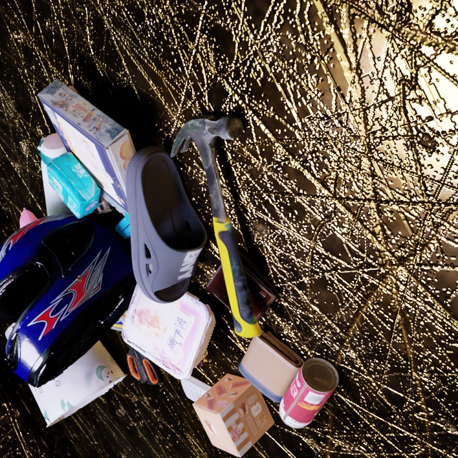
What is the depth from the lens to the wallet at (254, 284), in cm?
90.0
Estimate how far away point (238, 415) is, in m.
1.00
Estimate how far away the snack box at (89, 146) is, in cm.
93.1
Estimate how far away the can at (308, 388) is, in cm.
87.3
